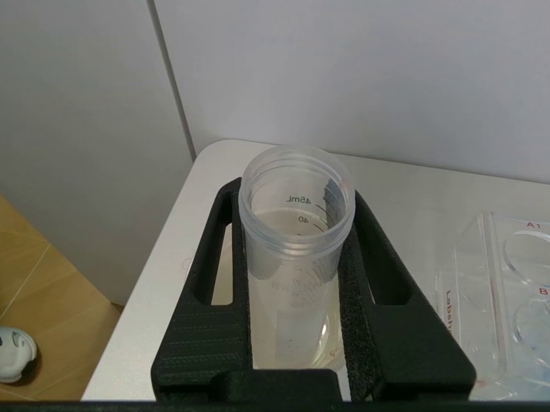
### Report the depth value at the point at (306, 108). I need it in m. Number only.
0.302

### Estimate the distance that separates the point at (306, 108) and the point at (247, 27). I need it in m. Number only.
0.078

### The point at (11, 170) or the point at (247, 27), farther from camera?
point at (11, 170)

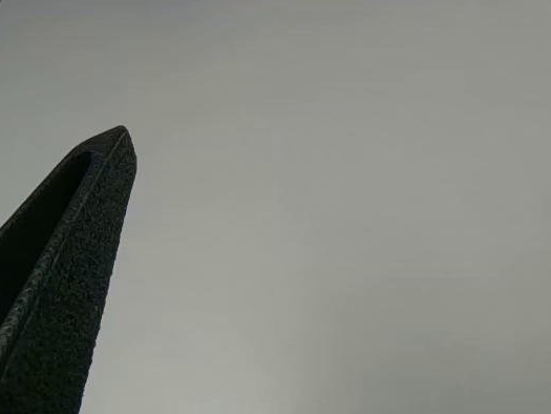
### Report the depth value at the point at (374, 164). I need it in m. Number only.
0.312

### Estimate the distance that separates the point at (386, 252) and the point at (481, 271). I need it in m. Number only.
0.039

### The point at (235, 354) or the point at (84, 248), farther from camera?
point at (235, 354)

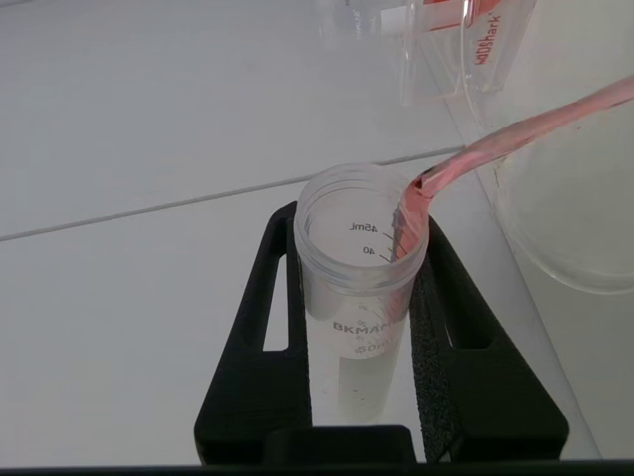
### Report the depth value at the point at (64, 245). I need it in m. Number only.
0.389

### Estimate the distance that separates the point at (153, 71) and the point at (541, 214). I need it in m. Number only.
0.426

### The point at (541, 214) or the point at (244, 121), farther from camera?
point at (244, 121)

